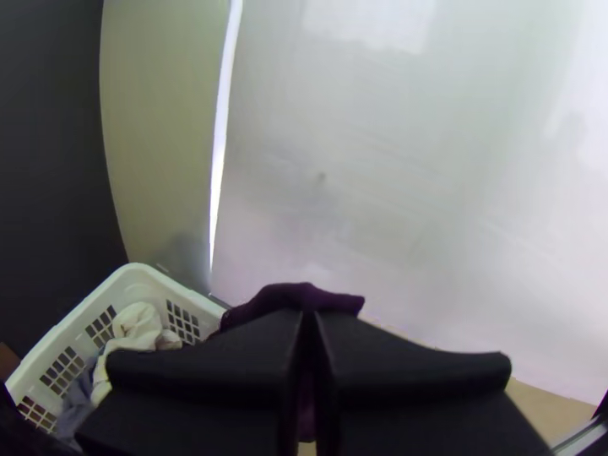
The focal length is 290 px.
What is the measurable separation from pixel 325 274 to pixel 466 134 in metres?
0.434

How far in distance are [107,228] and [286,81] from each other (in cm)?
97.5

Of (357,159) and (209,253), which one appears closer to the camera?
(357,159)

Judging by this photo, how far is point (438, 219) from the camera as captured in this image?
0.503m

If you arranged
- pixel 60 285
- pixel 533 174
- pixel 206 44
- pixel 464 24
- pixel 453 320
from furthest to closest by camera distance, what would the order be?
pixel 60 285, pixel 453 320, pixel 206 44, pixel 533 174, pixel 464 24

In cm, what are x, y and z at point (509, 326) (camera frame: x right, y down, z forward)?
(48.4, 22.9, 53.2)

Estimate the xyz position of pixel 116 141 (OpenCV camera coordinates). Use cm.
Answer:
(-64.1, -29.8, 81.3)

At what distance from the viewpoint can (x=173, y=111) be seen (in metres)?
0.646

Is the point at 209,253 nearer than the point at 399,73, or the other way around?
the point at 399,73

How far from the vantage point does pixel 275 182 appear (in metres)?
0.614

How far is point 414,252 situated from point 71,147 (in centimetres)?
104.2

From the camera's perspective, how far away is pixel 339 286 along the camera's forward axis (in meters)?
0.677

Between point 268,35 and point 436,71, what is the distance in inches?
12.26

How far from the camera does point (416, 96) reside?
419mm

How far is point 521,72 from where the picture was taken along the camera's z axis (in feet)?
1.041

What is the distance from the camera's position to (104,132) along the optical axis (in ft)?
2.706

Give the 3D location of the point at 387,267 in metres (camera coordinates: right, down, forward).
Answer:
(0.177, 0.083, 0.598)

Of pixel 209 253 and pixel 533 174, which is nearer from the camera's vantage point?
pixel 533 174

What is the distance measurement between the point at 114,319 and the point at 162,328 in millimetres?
102

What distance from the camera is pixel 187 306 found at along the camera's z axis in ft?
1.610

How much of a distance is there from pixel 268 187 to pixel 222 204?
0.159 m

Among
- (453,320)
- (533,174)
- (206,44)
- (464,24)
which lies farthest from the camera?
(453,320)

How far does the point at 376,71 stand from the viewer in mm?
425
